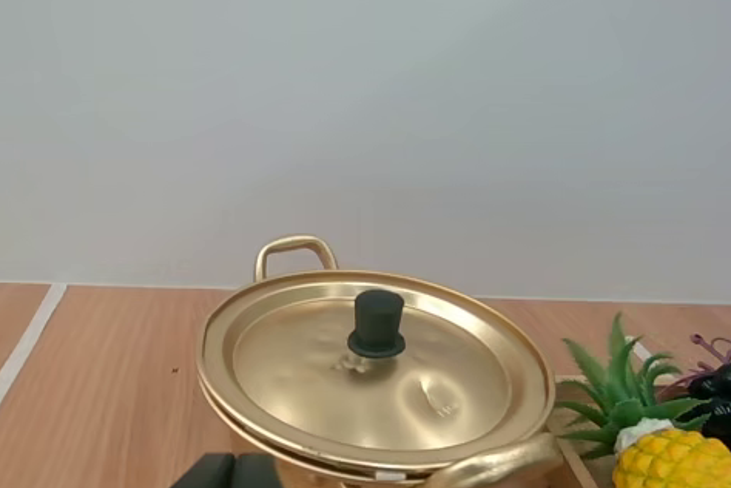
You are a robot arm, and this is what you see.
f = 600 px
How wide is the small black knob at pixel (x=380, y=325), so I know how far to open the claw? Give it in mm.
Looks like 21 mm.
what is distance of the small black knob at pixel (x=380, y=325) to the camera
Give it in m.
Approximately 0.274 m.
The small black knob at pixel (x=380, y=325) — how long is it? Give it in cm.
close to 3.2 cm
